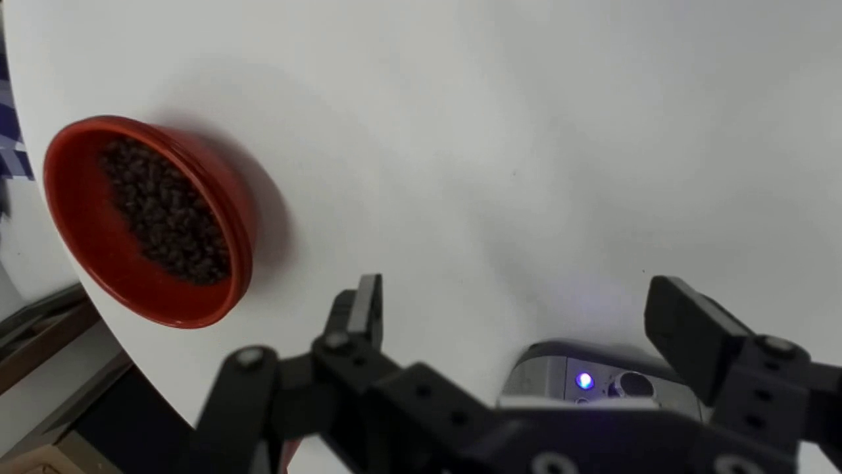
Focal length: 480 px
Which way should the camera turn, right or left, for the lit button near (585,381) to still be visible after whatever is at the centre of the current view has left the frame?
right
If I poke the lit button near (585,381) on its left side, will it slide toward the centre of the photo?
no
